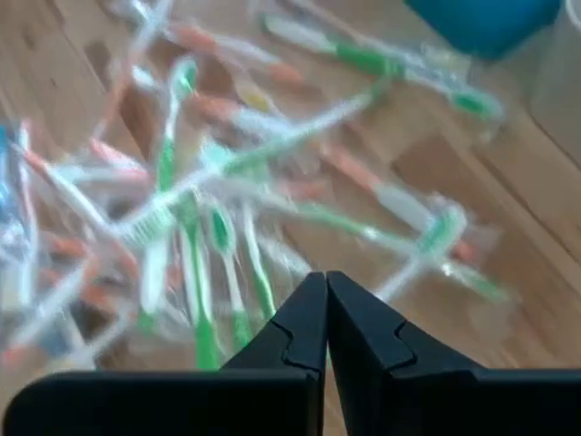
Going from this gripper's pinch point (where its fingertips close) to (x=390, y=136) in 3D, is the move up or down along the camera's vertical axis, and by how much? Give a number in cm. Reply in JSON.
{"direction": "up", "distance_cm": 6.9}

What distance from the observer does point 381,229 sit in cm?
23.0

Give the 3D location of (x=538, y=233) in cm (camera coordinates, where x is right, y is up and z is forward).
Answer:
(13.5, -0.8, 21.2)

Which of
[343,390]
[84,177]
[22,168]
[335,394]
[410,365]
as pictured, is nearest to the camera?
[410,365]

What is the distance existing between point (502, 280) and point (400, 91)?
0.421ft

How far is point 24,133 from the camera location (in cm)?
32.2

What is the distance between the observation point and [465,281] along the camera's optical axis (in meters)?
0.213

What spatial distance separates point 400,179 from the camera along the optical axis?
235 mm

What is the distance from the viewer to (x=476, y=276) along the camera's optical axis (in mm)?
213

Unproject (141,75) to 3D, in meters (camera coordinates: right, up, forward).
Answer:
(-0.119, 0.113, 0.313)

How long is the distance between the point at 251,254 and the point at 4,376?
0.654ft

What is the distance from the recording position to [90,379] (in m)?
0.035

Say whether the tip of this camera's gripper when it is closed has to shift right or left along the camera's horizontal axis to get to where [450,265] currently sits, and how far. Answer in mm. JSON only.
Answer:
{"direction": "right", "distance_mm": 77}

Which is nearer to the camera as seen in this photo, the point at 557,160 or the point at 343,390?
the point at 343,390

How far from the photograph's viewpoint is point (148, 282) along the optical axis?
0.214 meters

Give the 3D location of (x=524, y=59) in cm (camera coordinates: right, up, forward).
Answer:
(14.3, 9.7, 23.7)

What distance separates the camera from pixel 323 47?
0.272 metres

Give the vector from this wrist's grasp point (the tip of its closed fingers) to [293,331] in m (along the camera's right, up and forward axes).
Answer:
(-0.011, -0.002, -0.039)

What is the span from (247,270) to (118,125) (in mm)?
169

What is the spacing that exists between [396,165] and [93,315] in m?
0.202

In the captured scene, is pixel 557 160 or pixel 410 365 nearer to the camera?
pixel 410 365

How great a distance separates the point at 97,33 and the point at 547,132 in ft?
1.157

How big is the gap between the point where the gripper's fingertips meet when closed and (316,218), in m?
0.129

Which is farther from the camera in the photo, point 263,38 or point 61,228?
point 263,38

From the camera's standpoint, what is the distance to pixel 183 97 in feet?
0.882

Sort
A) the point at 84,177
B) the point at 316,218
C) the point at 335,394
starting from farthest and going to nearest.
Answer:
the point at 84,177 > the point at 316,218 > the point at 335,394

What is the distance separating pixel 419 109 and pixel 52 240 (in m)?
0.251
